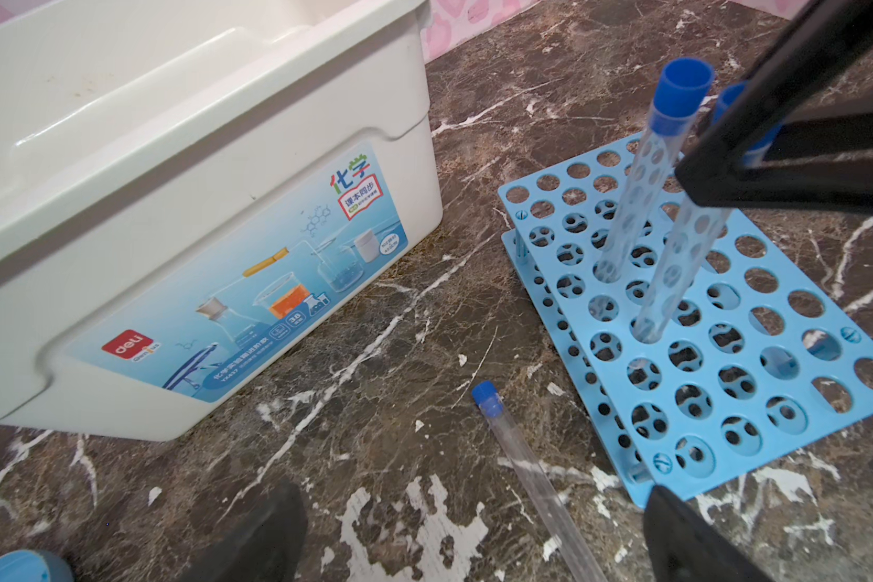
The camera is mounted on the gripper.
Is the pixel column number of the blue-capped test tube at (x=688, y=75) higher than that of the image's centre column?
Yes

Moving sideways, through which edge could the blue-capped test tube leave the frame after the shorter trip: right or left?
Right

